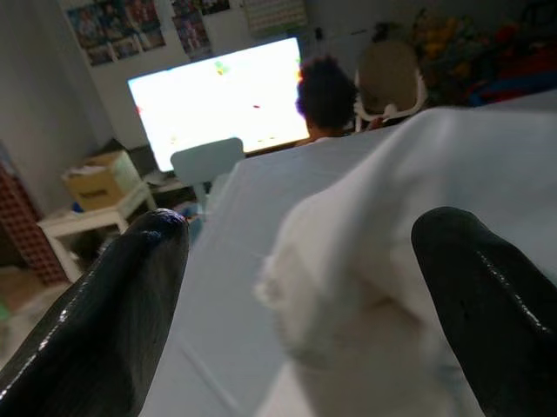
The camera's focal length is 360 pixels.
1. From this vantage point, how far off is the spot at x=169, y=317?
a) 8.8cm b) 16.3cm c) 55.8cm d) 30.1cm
a
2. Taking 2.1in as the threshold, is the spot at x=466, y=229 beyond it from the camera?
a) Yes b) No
a
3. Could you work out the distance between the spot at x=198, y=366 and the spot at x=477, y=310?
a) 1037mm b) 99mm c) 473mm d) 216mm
d
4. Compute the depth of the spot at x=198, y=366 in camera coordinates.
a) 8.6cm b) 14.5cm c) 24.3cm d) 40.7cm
c
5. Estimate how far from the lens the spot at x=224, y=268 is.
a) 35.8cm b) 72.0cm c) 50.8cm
a
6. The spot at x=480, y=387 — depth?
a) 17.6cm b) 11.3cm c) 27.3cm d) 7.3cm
d
